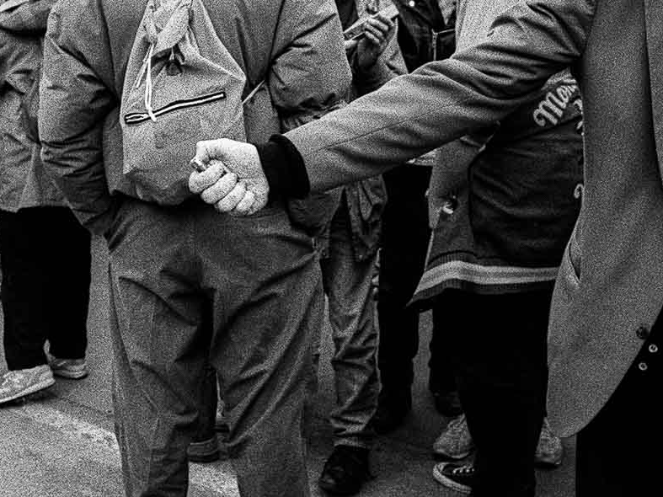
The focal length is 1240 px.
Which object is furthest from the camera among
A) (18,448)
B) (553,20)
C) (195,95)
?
(18,448)

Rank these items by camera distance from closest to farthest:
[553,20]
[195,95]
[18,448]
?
[553,20]
[195,95]
[18,448]

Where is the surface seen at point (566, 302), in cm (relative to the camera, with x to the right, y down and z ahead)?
(45, 11, 246)

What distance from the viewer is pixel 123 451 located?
3271 mm

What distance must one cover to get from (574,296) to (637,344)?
0.16 m

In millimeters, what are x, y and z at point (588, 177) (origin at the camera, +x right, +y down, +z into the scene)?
(474, -132, 2377)

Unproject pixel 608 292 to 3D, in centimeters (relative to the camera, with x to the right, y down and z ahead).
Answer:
(50, 8, 233)

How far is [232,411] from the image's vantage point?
3183 millimetres

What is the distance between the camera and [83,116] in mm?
3123

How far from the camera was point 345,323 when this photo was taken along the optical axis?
4.15 m

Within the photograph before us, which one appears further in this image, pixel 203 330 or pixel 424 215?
pixel 424 215

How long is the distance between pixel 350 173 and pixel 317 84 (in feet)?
2.93

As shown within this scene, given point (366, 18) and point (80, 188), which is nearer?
point (80, 188)

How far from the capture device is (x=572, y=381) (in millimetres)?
2405

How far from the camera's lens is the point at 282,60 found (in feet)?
10.1

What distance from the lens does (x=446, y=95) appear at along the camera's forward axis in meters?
2.23

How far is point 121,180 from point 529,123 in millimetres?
1131

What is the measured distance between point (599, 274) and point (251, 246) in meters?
0.96

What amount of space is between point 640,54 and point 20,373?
10.6 feet

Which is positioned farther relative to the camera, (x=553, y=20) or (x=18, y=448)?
(x=18, y=448)

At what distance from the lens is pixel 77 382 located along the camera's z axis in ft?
16.7

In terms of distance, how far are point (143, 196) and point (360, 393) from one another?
1361mm

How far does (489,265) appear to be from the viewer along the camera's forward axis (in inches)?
138
